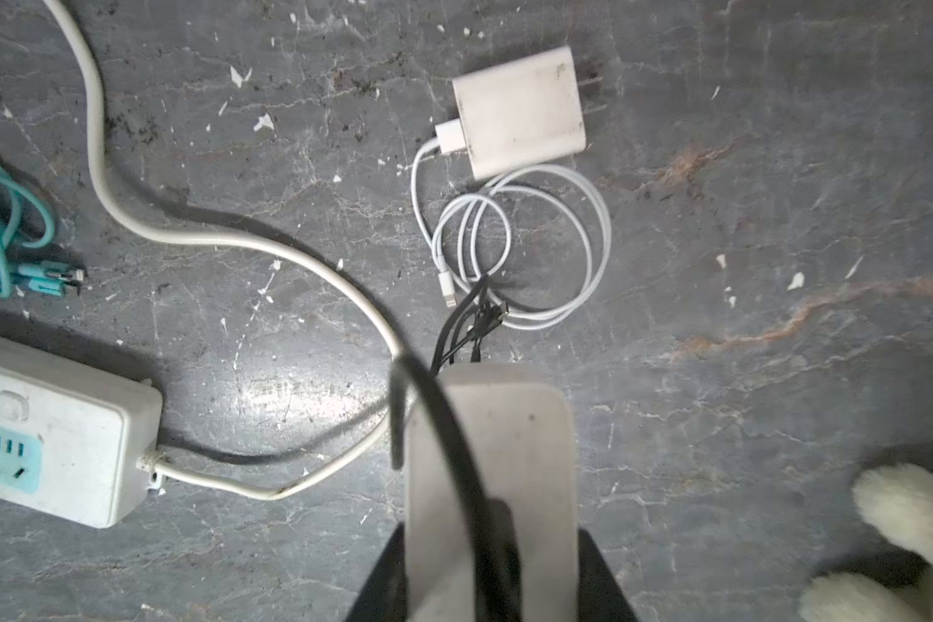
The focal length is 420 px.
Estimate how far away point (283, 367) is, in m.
0.26
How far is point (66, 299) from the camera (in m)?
0.25
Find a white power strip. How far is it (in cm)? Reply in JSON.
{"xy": [39, 430], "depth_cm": 23.6}
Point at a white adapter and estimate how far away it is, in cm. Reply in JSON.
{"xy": [520, 125], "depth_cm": 20.7}
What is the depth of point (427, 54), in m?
0.22
